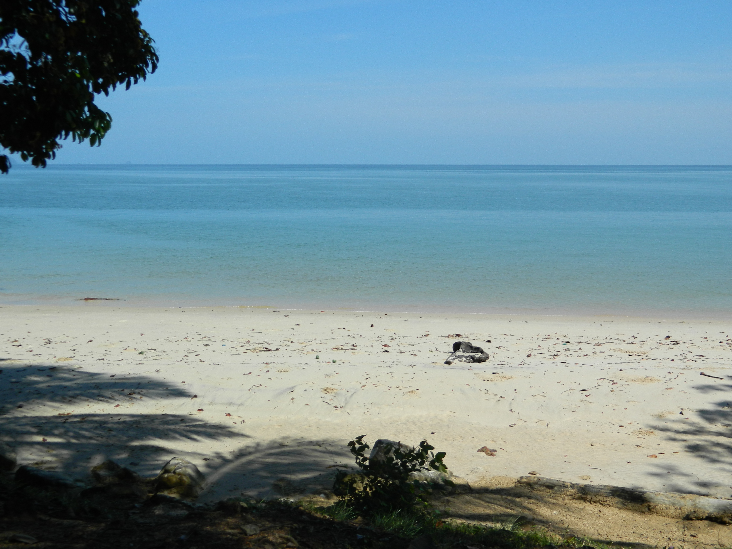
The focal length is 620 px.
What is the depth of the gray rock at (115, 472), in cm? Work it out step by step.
Endpoints: (93, 478), (138, 475)
Real size ≈ 34.5 cm
Size in the image = √((138 − 93)² + (478 − 475)²) = 45 px
Depth = focal length × real size ÷ size in the image = 620 × 34.5 ÷ 45 = 475.3 cm
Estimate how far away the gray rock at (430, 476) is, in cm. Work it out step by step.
Endpoints: (408, 476), (452, 476)
Real size ≈ 35.9 cm
Size in the image = 452 − 408 = 44 px
Depth = focal length × real size ÷ size in the image = 620 × 35.9 ÷ 44 = 505.9 cm
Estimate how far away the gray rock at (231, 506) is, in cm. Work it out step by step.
Endpoints: (215, 506), (247, 506)
Real size ≈ 20.0 cm
Size in the image = 247 − 215 = 32 px
Depth = focal length × real size ÷ size in the image = 620 × 20.0 ÷ 32 = 387.5 cm
